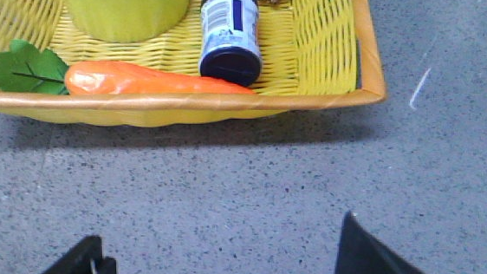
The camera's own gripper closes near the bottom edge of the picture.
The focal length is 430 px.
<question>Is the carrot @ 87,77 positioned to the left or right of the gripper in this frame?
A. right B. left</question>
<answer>B.</answer>
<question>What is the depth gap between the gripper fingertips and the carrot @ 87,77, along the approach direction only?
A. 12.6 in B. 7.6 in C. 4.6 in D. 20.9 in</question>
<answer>B.</answer>
